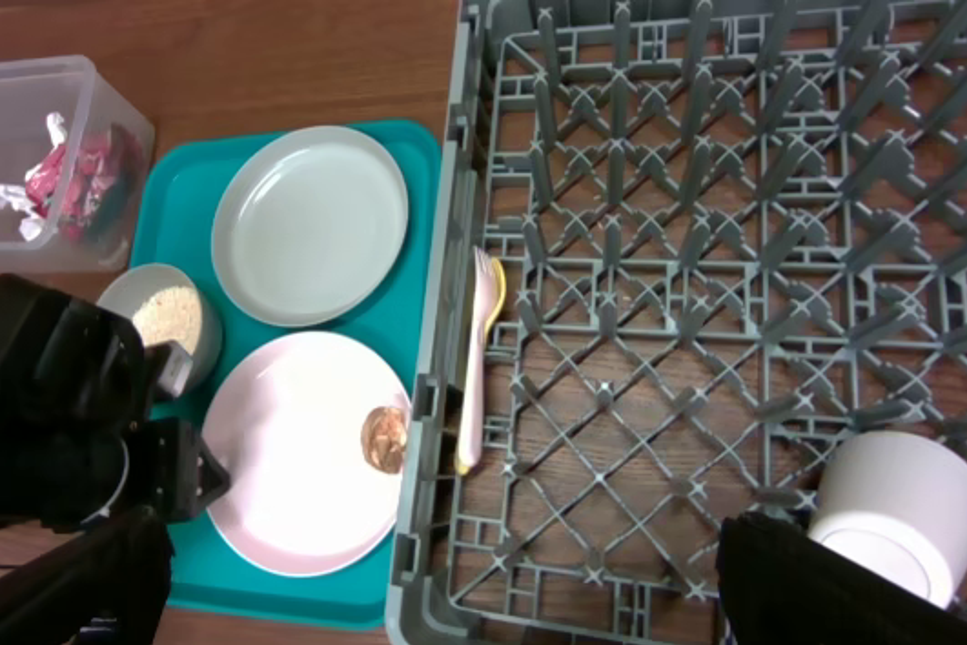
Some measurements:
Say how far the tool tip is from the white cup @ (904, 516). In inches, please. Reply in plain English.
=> 11 inches from the fingertips.
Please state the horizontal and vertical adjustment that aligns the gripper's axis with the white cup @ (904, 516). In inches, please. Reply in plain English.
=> Move the gripper 8 inches right and 5 inches down.
